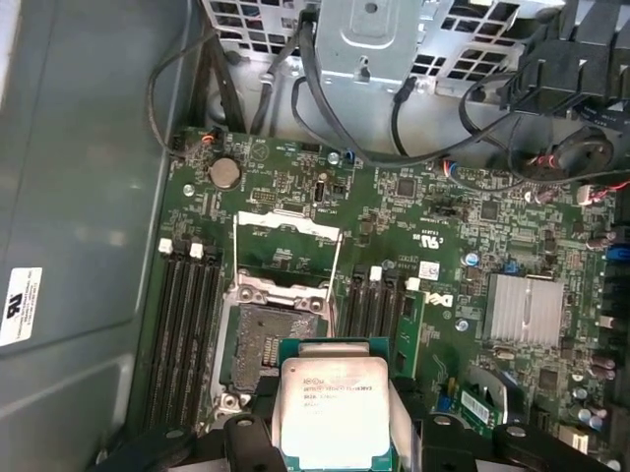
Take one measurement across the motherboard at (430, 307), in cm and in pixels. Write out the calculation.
Actual span ~ 30.1 cm
Edge pixels: (150, 279), (600, 324)
Span in the image = sqrt((600 - 150)**2 + (324 - 279)**2) = 452 px
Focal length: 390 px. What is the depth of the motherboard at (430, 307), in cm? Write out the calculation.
Depth = focal length * actual span / span in the image = 390 * 30.1 / 452 = 26.0 cm
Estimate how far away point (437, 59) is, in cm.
25.5
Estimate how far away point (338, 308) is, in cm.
26.0
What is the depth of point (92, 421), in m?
0.226
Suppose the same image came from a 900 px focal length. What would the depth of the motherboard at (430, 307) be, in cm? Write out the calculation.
Depth = focal length * actual span / span in the image = 900 * 30.1 / 452 = 59.9 cm
